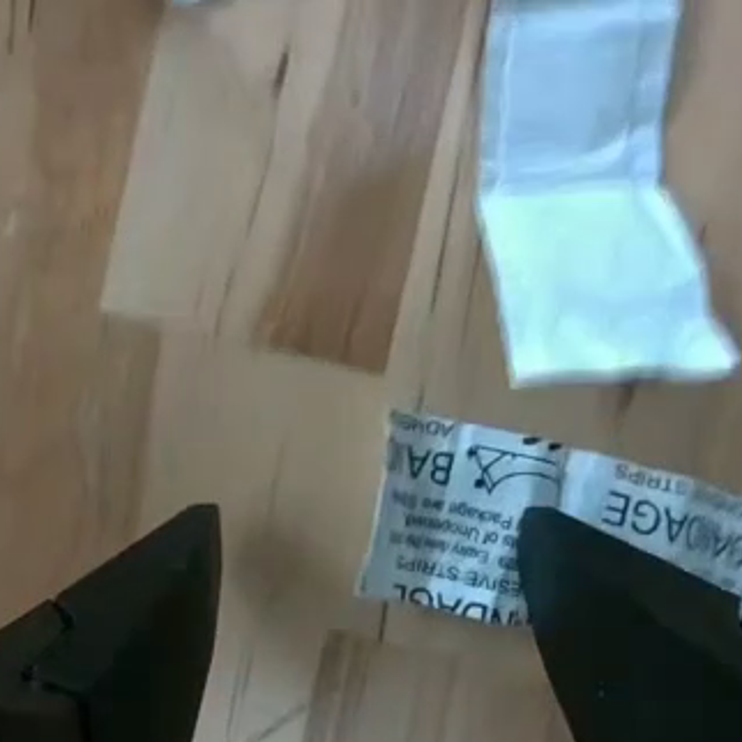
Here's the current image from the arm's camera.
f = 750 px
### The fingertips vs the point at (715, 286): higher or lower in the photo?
The fingertips are lower in the photo.

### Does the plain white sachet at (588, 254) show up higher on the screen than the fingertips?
Yes.

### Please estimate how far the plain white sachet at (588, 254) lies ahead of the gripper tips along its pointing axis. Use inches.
0.5 in.

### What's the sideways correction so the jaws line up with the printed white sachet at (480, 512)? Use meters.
0.016 m right, more or less.

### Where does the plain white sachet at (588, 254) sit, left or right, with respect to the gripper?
Right for the plain white sachet at (588, 254).

